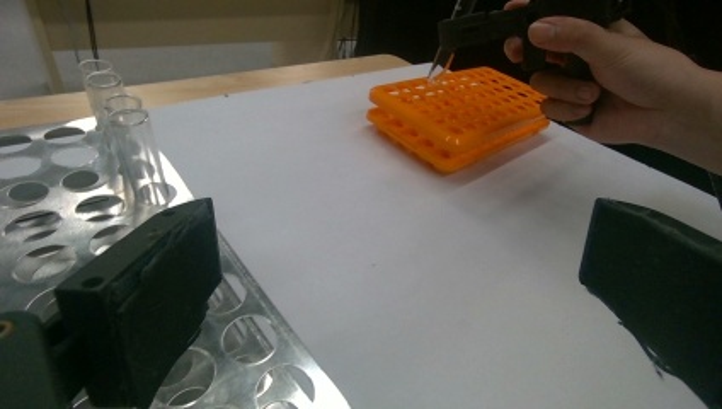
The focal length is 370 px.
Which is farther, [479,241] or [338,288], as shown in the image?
[479,241]

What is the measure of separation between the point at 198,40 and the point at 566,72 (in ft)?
4.90

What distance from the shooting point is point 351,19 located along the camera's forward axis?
5.867 feet

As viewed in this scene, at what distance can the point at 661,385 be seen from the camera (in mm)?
231

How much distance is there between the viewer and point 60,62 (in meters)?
1.22

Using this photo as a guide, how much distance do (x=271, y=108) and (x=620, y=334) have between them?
1.263 feet

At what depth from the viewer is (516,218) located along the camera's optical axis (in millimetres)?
341

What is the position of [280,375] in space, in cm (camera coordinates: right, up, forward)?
(-2.7, -5.8, 12.4)

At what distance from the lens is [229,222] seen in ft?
0.89

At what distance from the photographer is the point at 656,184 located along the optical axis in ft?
1.48

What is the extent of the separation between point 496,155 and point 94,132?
0.38 meters

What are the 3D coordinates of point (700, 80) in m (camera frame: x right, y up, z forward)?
(0.245, 0.088, 0.263)

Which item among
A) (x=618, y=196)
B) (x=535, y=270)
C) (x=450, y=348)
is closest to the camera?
(x=450, y=348)

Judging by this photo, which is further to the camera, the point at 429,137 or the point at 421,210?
the point at 429,137

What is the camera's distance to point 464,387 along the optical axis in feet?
0.68

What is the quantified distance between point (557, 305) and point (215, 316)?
9.41 inches

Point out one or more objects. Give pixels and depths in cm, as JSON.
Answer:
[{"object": "metal rack", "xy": [51, 205], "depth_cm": 16.1}]

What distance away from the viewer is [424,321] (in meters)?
0.24
